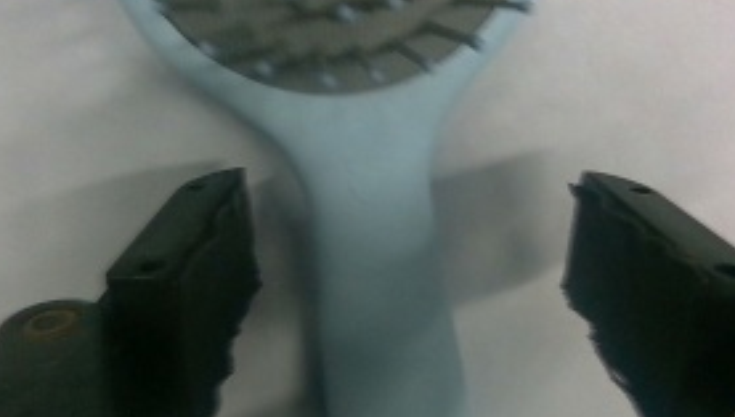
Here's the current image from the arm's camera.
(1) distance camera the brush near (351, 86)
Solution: Looks like 3.1 inches.
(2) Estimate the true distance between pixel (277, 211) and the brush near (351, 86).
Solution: Roughly 1.5 inches in a straight line.
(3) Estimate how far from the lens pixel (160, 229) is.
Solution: Roughly 2.9 inches from the viewpoint.
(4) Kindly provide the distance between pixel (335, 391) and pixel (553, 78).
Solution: ~2.8 inches
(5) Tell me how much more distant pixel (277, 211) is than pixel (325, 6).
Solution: 1.3 inches.
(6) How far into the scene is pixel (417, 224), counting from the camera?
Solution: It's roughly 3.4 inches from the lens.
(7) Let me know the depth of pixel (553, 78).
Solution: Looks like 4.4 inches.
